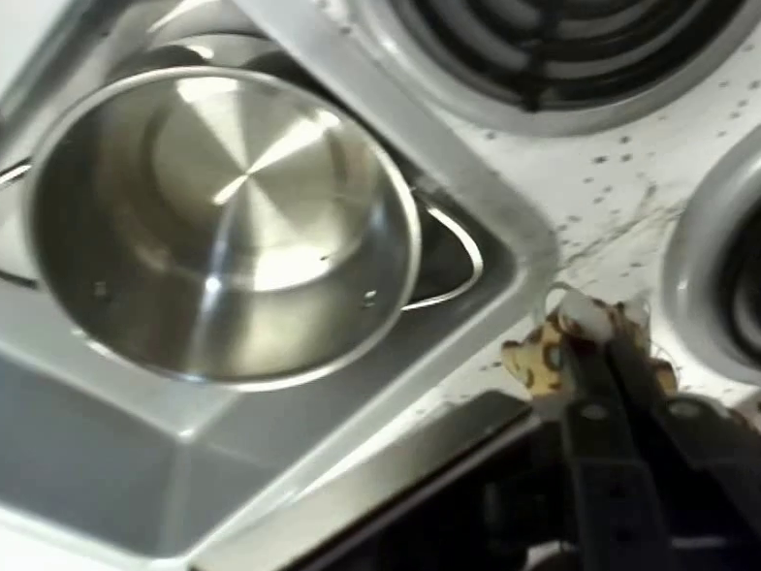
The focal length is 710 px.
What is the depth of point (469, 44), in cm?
20.3
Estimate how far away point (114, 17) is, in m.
0.204
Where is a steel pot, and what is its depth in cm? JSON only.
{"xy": [225, 229], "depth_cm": 26.7}
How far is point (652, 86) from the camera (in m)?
0.216
